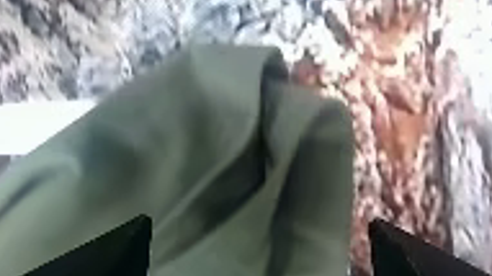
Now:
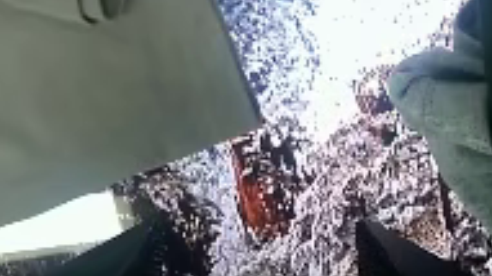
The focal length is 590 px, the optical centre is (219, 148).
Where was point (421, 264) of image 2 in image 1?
on the gripper
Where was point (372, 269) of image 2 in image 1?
on the gripper
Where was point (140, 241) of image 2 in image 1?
on the gripper
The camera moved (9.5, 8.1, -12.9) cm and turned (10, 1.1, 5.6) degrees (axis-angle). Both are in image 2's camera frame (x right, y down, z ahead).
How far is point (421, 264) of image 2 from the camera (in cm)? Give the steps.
Match in image 1: it moves with the camera, so can't triangulate
Estimated depth: about 12.8 cm
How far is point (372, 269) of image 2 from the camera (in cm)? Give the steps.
Match in image 1: it moves with the camera, so can't triangulate
Estimated depth: about 15.0 cm
